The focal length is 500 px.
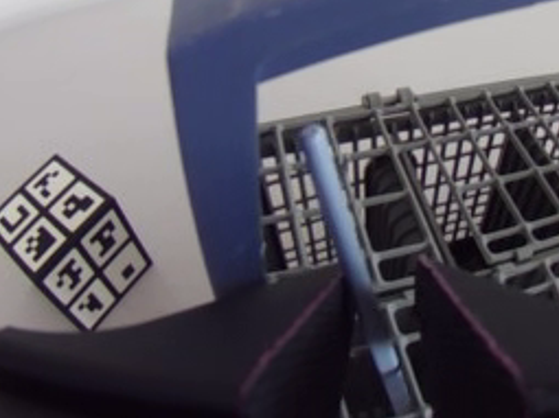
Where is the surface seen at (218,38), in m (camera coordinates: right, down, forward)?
(-0.007, -0.018, 0.050)

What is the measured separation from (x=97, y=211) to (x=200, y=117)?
7.71 inches

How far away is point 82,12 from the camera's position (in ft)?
1.64

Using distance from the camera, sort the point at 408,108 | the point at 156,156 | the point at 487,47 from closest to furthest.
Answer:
the point at 408,108 → the point at 156,156 → the point at 487,47

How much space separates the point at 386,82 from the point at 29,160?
286 mm

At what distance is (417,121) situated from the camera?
16.1 centimetres

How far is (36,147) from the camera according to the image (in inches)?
14.38

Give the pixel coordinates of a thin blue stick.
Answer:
[336,226]

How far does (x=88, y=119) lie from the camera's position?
0.38m

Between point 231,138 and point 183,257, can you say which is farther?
point 183,257

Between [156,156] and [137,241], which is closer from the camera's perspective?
[137,241]

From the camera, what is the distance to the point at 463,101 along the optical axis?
16.5cm

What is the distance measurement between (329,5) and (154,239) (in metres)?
0.26

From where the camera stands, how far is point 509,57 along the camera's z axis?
363 millimetres

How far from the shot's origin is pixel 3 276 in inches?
11.52

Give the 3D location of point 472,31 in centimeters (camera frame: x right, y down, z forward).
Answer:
(16.6, -15.5, 39.0)

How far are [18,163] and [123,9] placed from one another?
0.722 ft

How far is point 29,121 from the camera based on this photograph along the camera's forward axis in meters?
0.39
